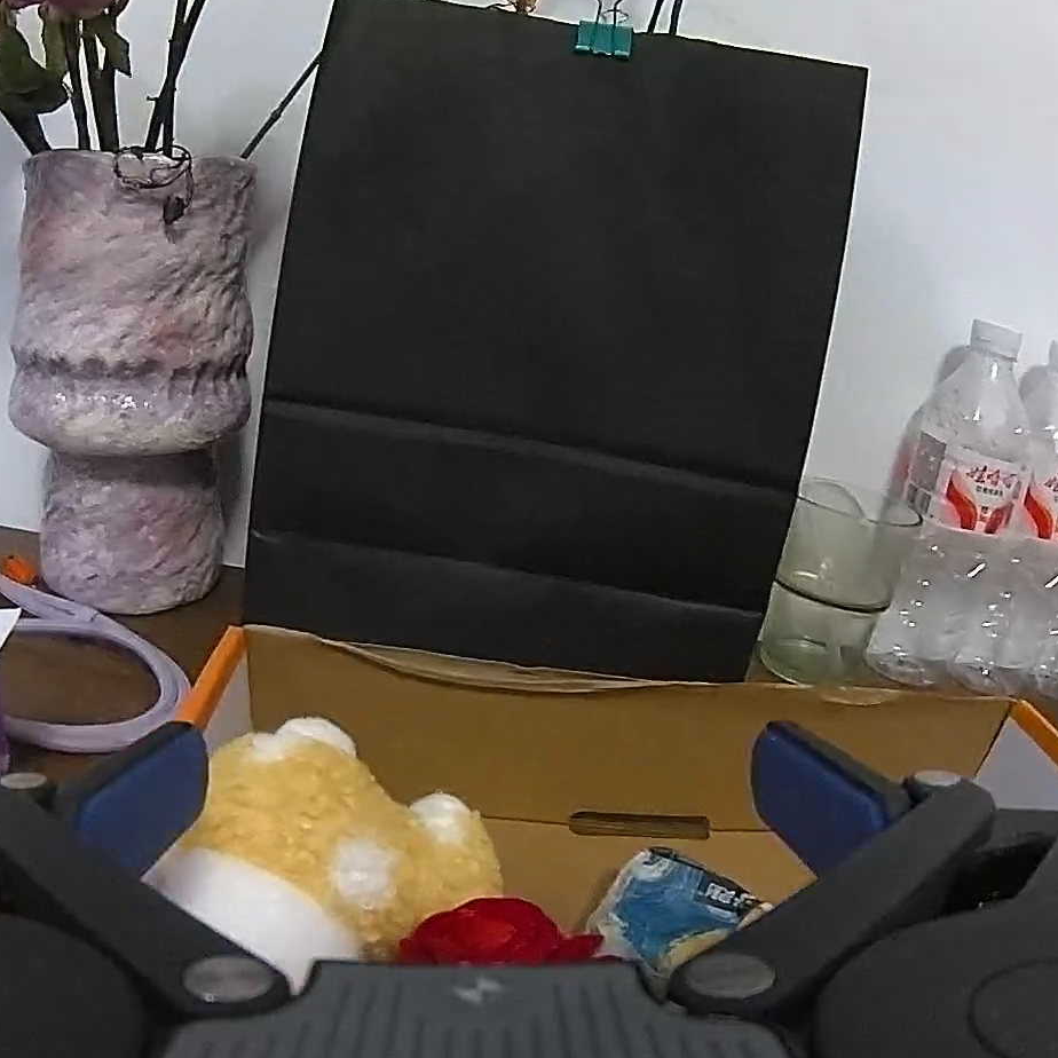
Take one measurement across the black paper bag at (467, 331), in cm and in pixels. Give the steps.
True size ≈ 24.9 cm
Opposite edges: (276, 302), (818, 384)
Size in pixels = √((818 - 276)² + (384 - 302)²) = 548 px
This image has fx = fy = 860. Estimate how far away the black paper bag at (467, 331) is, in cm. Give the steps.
Distance from the camera = focal length · true size / size in pixels = 860 · 24.9 / 548 = 39.1 cm
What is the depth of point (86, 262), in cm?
35.7
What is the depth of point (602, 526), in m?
0.396
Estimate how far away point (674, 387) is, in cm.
37.4
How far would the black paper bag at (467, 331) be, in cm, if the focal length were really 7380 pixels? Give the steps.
Distance from the camera = focal length · true size / size in pixels = 7380 · 24.9 / 548 = 335.3 cm
